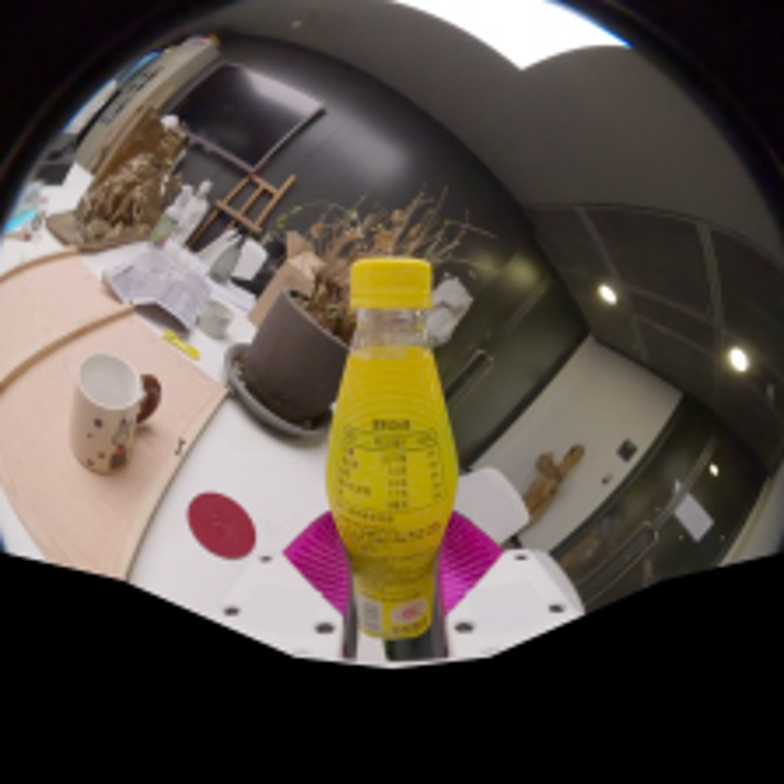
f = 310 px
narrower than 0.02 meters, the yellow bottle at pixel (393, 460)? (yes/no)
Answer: No
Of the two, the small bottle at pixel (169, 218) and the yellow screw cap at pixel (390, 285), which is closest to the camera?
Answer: yellow screw cap
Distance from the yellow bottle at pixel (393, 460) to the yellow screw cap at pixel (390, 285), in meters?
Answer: 0.058
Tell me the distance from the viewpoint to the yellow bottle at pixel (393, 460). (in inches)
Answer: 3.9
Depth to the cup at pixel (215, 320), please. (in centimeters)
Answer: 59.0
